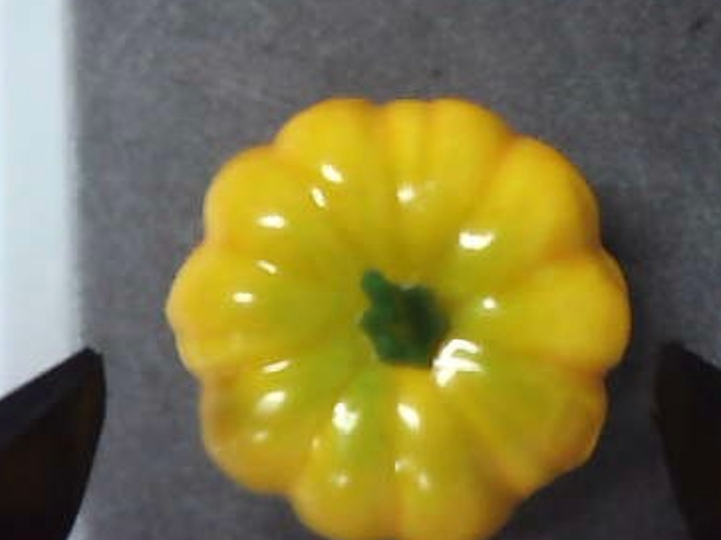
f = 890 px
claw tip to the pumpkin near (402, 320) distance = 1cm
